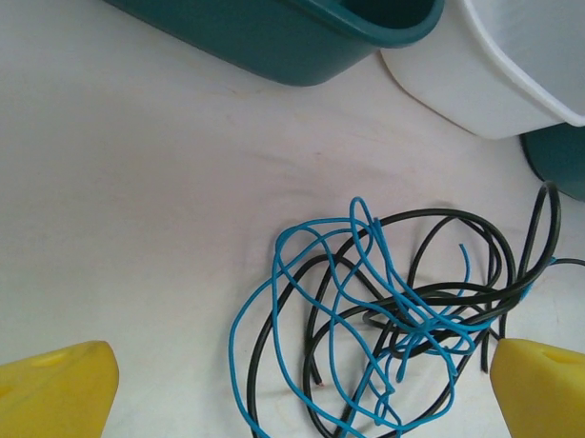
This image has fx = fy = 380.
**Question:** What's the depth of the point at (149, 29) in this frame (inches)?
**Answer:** about 6.1 inches

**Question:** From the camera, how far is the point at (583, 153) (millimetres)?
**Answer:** about 271 millimetres

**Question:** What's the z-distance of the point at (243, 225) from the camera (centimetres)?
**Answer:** about 16.2 centimetres

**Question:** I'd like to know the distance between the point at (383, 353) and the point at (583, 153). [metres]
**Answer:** about 0.226 metres

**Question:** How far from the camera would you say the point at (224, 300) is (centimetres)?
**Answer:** about 15.2 centimetres

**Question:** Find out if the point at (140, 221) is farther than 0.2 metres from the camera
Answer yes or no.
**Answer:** no

